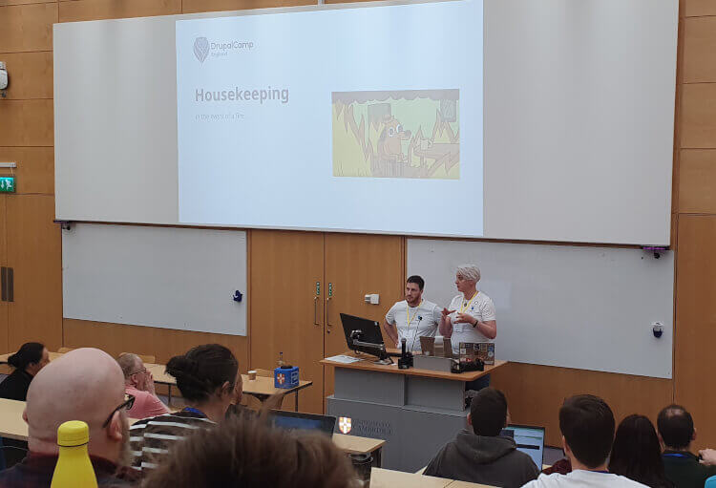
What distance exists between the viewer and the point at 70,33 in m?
9.66

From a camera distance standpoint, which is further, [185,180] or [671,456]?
[185,180]

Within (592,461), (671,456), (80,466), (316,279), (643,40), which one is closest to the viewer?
(80,466)

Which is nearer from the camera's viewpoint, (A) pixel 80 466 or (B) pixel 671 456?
(A) pixel 80 466

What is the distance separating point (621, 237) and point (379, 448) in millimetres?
3079

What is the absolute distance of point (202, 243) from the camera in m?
9.12

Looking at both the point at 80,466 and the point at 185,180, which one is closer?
the point at 80,466

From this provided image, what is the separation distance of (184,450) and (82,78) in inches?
376

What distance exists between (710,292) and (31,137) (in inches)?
304

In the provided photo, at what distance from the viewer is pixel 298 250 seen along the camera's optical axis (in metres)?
8.59

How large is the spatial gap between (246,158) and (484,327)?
318cm

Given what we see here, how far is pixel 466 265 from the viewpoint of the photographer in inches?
289

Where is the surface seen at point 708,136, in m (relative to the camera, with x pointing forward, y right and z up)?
(6.77, 2.85, 0.88)

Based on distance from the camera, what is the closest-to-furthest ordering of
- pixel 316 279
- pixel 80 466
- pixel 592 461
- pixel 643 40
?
pixel 80 466
pixel 592 461
pixel 643 40
pixel 316 279

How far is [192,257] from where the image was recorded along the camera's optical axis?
30.2 feet

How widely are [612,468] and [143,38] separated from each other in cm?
736

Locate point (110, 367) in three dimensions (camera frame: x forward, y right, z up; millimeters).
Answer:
(1901, -566, -281)

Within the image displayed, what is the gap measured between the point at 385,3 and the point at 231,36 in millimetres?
1768

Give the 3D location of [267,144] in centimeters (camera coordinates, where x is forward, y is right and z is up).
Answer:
(854, -93, 102)

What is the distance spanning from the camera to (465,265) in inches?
291

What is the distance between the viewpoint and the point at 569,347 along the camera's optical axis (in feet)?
24.1

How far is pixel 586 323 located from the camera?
7262 mm

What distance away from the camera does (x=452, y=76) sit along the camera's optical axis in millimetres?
7629
